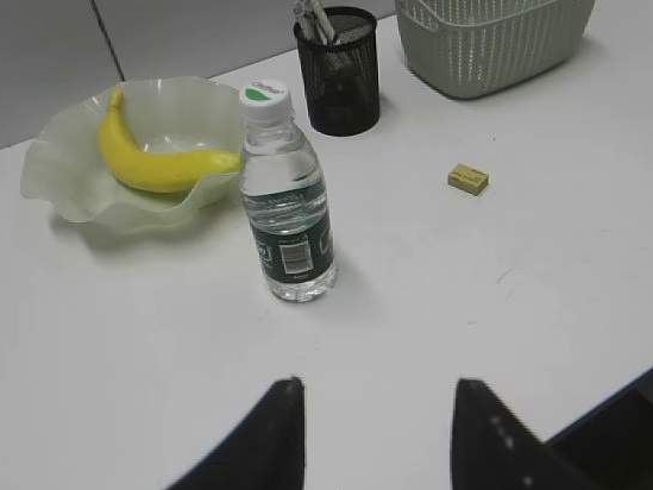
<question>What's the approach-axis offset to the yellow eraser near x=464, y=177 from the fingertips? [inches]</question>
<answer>Looks like 16.6 in.</answer>
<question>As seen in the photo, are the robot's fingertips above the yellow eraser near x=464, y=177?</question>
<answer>No.</answer>
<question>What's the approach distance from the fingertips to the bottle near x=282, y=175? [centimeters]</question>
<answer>Roughly 26.0 cm.</answer>
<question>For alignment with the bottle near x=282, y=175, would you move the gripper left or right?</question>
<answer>Confirmed: left.</answer>
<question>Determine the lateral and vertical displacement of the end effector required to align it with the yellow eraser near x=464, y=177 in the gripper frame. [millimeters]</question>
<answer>Go 86 mm right and 42 mm down.</answer>
